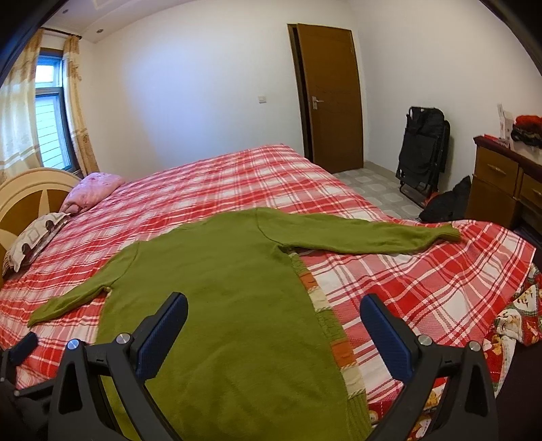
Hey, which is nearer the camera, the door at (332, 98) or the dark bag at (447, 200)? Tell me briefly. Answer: Looks like the dark bag.
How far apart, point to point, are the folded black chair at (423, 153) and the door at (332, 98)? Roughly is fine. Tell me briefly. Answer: ~4 feet
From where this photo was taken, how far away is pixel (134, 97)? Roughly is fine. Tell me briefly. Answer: 5 feet.
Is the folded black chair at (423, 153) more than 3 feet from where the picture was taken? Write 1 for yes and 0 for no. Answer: 1
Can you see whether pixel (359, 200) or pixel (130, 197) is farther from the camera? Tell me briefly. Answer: Pixel (130, 197).
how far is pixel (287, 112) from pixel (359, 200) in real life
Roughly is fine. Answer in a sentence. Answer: The distance is about 7 feet.
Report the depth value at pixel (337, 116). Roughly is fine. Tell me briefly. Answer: About 7 feet.
